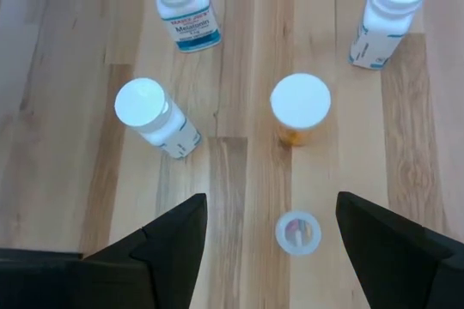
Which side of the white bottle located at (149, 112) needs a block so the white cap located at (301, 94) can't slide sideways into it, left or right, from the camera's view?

right

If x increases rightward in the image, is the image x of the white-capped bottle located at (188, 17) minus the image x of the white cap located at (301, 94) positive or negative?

negative

